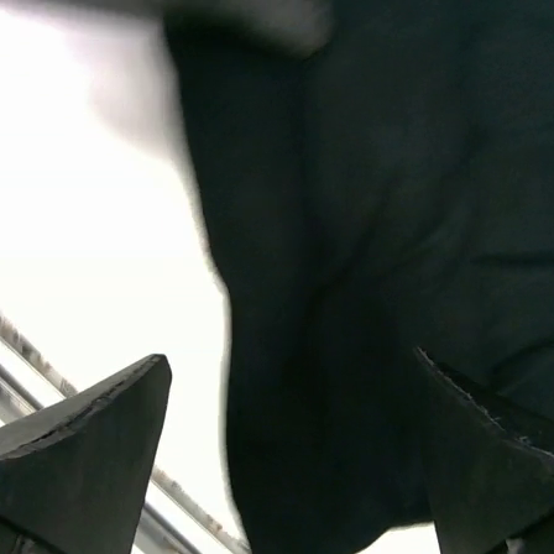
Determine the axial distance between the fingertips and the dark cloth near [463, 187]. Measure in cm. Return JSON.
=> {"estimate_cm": 6.4}
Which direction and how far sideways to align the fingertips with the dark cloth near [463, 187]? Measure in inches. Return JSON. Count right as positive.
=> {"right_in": 2.5}
